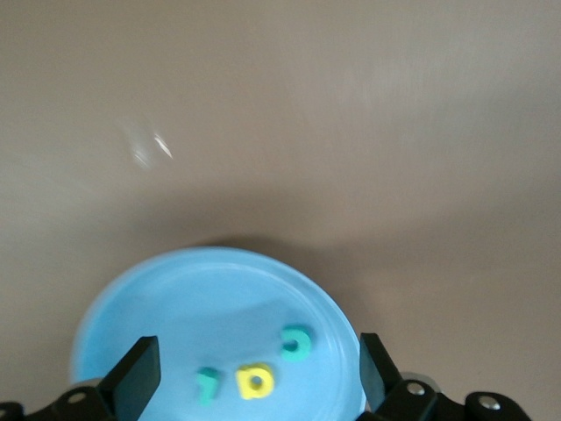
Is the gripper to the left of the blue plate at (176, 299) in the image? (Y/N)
N

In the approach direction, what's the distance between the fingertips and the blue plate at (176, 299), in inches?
2.9 in

